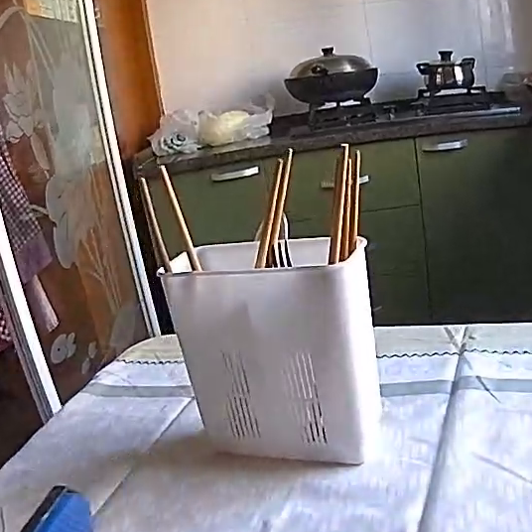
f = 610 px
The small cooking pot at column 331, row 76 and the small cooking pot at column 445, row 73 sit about 415 millimetres from each other.
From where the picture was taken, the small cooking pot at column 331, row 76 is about 1877 millimetres away.
